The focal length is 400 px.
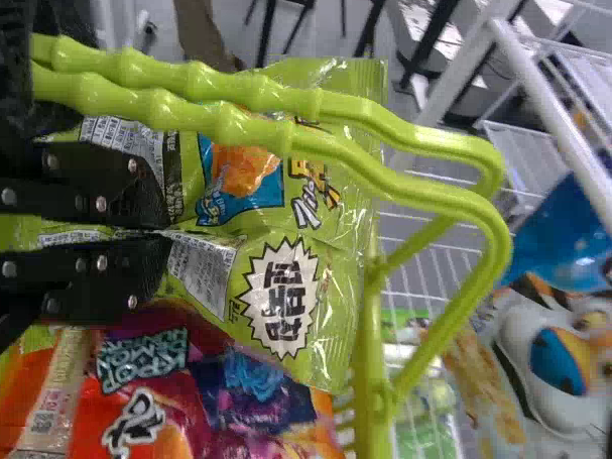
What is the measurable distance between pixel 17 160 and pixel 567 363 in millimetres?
372

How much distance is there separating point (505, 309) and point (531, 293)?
0.03m

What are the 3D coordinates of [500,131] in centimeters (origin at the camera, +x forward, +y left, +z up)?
(189.2, -92.9, 46.9)

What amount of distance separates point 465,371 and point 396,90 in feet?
6.11

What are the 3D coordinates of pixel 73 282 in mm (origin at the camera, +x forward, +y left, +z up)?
(122, 72, -17)

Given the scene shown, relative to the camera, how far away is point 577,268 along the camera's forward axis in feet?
1.06

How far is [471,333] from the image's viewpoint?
389 millimetres

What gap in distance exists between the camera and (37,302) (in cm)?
11.4

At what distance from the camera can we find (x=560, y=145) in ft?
0.69

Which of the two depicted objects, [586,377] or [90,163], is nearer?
[90,163]

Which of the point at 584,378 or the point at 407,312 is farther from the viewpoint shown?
the point at 407,312

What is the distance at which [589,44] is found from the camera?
1.90 metres

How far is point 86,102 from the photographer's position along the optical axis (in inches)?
4.49

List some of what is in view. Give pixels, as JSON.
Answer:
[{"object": "handles", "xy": [419, 137]}, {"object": "green snack bag", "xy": [324, 277]}]

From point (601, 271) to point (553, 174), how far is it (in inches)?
69.41

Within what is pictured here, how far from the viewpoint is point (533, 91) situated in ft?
0.75

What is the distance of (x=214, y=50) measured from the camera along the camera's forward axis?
1.50 m

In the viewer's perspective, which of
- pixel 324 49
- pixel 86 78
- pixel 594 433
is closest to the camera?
pixel 86 78
